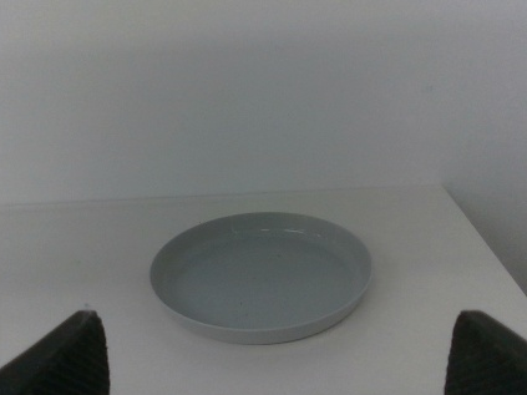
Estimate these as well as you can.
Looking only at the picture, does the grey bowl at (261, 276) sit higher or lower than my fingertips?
higher
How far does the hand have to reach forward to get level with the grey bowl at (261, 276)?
337 mm
